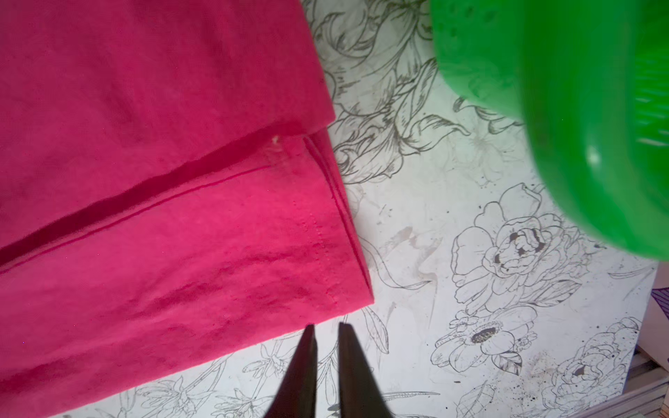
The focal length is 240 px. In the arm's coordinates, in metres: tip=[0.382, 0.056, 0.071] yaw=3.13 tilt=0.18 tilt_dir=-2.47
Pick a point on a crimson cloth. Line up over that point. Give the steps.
Crimson cloth: at (179, 246)
Where the gripper would land: (318, 261)
Gap right in the image ≈ -0.074 m
Gap up in the image ≈ 0.018 m
Image right, in the arm's axes = (cos(yaw), sin(yaw)) = (cos(3.13), sin(3.13)) = (-1.000, 0.012)
Image up, in the arm's axes = (-sin(yaw), cos(yaw)) = (-0.012, -1.000)
Move = gap right × image right + gap up × image up = -0.074 × (-1.000, 0.012) + 0.018 × (-0.012, -1.000) = (0.074, -0.019) m
New position = tip + move = (0.382, 0.056) + (0.074, -0.019) = (0.456, 0.037) m
Distance to move = √(0.074² + (-0.019)²) = 0.076 m
Lined up already (within 0.02 m)? 0.076 ≥ 0.02, so no
